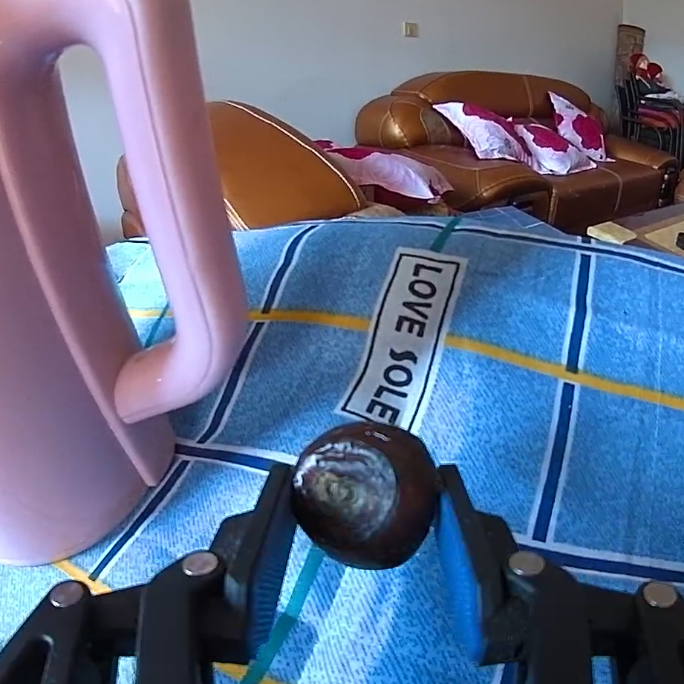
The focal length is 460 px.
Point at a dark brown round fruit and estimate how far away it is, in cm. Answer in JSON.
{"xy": [366, 490], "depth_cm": 10.2}
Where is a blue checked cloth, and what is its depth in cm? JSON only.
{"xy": [609, 393], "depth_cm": 18.2}
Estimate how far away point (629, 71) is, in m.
2.717
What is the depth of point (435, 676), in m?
0.114
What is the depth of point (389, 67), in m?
2.081
